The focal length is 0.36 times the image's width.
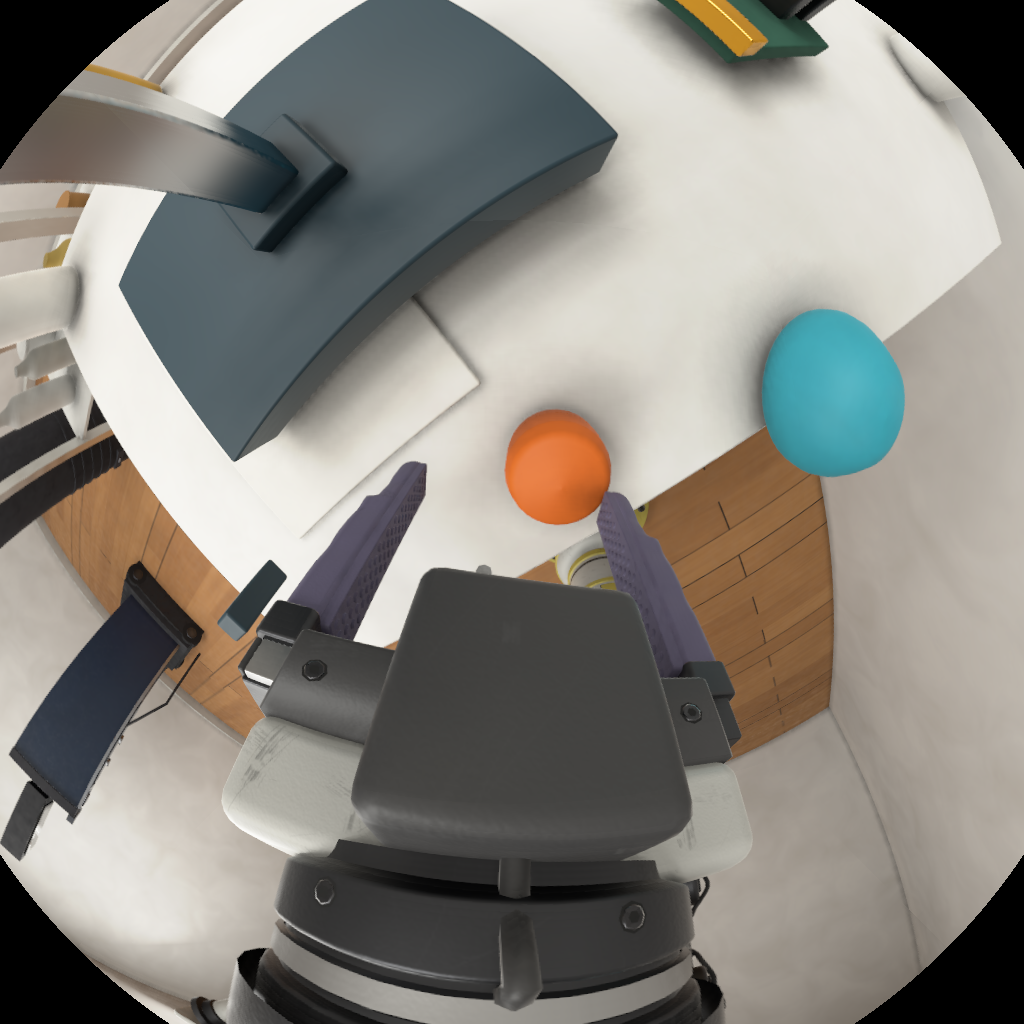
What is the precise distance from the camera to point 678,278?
0.532ft

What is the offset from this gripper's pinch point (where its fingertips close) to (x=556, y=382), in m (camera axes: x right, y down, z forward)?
(0.024, -0.063, 0.027)

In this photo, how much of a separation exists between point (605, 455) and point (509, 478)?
0.047 metres

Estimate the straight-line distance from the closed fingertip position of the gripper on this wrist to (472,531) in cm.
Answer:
8.2

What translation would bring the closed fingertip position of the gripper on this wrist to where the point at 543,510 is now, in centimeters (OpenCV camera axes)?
(1.4, 0.8, 1.0)

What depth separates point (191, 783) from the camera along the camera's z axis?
1740 mm

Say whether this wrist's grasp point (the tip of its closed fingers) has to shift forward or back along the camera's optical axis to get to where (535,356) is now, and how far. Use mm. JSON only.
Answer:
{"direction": "forward", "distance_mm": 21}

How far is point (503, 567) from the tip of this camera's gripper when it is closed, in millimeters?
100

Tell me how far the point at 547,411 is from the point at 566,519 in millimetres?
58

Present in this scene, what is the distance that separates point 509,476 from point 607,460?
0.154ft

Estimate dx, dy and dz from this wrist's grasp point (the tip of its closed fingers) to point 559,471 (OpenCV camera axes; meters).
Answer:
(0.020, -0.010, -0.003)

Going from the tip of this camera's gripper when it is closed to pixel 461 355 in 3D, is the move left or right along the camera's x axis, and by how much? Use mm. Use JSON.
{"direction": "left", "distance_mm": 29}

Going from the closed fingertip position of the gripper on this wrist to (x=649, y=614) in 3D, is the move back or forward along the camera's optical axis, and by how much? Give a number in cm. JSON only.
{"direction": "back", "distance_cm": 7.0}

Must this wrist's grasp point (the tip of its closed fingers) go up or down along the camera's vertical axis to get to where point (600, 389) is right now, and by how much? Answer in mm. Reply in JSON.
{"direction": "up", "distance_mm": 60}

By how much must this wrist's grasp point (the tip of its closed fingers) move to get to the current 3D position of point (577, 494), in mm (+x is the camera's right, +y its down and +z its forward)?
(29, 0, 3)

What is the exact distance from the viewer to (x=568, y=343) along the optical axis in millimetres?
185

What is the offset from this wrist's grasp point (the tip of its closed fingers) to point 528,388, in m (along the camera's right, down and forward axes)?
(0.008, -0.060, 0.030)

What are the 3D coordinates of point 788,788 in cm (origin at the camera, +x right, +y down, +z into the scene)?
(211.3, 211.3, 170.3)

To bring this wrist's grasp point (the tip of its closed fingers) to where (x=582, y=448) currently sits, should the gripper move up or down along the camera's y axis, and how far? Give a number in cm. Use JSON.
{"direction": "up", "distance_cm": 2.0}

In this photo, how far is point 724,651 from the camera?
151.4 centimetres
